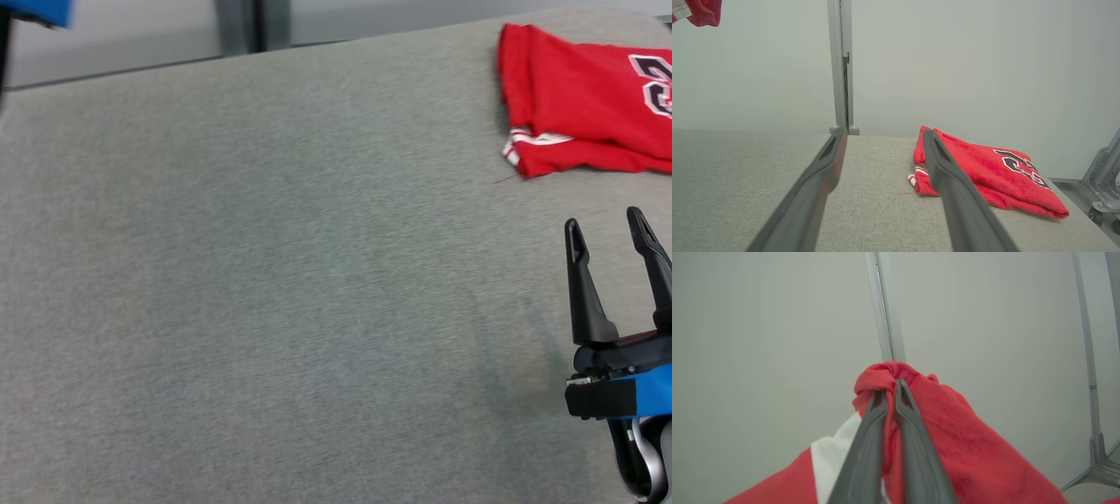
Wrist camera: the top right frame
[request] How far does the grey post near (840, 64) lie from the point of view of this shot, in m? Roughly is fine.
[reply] The camera is 0.61 metres from the grey post near (840, 64).
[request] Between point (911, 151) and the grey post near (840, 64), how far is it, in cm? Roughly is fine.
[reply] approx 40 centimetres
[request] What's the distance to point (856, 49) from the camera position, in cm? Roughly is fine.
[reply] It's roughly 59 centimetres from the lens.
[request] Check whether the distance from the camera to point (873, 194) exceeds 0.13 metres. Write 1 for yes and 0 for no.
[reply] 1
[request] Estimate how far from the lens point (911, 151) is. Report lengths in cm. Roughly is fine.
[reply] Estimated at 37 centimetres.
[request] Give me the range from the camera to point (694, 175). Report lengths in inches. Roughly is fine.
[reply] I'd estimate 10 inches.
